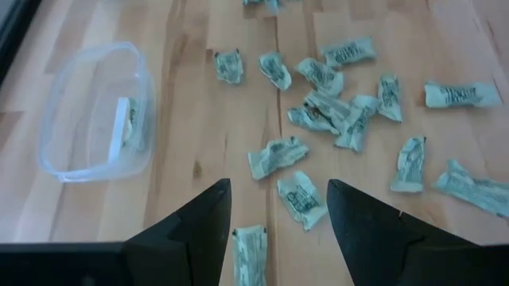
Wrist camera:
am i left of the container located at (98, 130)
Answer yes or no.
No
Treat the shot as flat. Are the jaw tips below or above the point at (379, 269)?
Above
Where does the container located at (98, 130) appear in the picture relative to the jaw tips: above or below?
Above
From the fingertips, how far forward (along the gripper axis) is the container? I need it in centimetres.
About 17.6 cm
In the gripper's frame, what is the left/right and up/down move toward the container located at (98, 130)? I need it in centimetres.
18.7 cm left / 2.6 cm down
